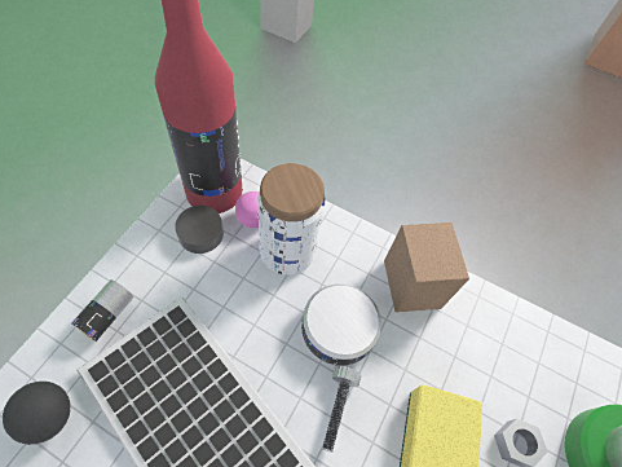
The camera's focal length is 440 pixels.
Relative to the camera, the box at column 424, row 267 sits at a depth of 46.0 cm.
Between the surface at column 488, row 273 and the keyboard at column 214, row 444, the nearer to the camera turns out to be the keyboard at column 214, row 444.
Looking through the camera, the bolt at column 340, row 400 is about 45.1 cm away.
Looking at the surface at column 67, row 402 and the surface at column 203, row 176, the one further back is the surface at column 203, row 176.
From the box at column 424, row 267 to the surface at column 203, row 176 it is 26.2 cm.
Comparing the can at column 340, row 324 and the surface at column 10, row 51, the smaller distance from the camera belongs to the can at column 340, row 324.
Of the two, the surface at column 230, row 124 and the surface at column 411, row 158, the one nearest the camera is the surface at column 230, row 124.
